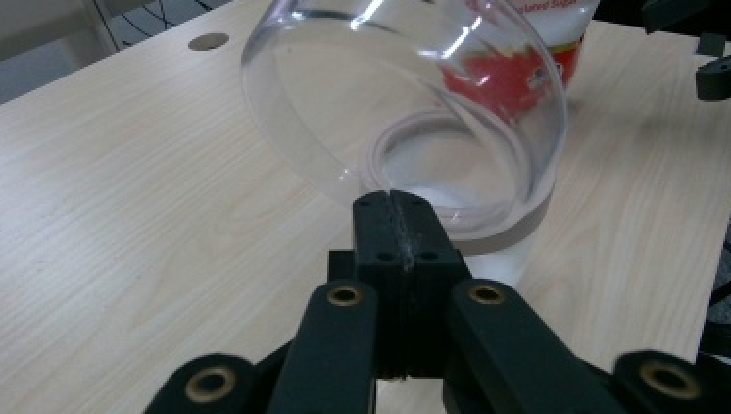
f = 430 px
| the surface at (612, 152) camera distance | 31.3 cm |
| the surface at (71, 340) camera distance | 22.9 cm |
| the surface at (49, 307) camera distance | 24.4 cm |
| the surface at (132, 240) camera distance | 27.9 cm |
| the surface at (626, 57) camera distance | 39.9 cm |
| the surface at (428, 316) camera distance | 8.2 cm |
